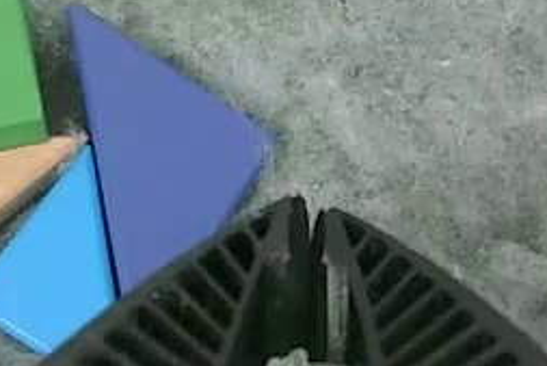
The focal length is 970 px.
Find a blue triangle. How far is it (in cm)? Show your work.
Position in the image: (178, 152)
Opposite edges: (97, 150), (252, 122)
Size in the image = √((252 − 97)² + (150 − 122)²) = 158 px
Actual size ≈ 2.9 cm
Depth = focal length × actual size / size in the image = 970 × 2.9 / 158 = 17.8 cm
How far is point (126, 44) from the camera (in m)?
0.187
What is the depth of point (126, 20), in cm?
19.6
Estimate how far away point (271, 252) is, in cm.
12.1
